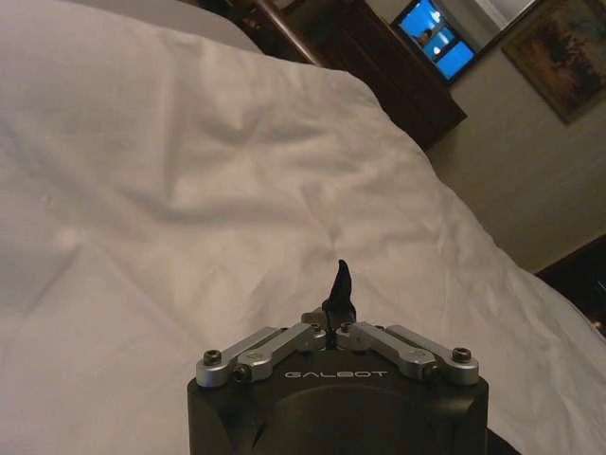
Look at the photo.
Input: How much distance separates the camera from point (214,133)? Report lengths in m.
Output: 0.346
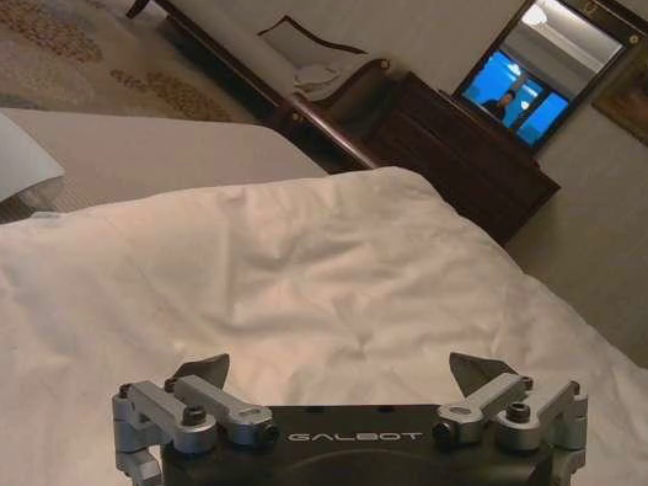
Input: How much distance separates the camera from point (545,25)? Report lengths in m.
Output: 3.138
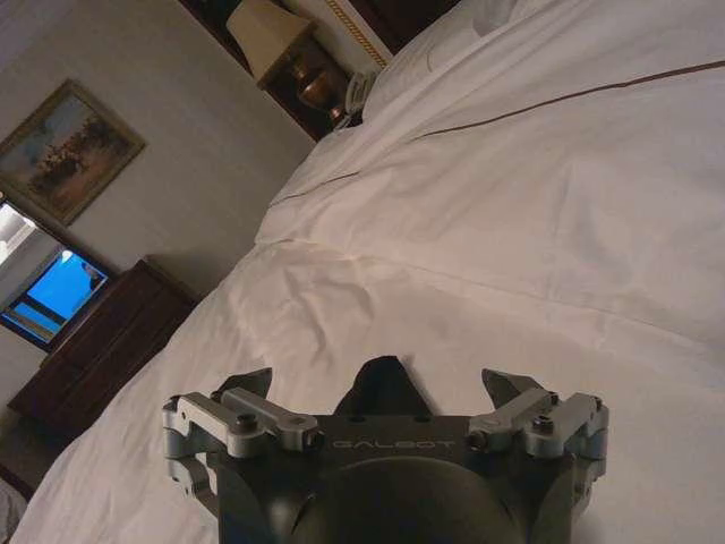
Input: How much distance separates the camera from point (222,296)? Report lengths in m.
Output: 1.361
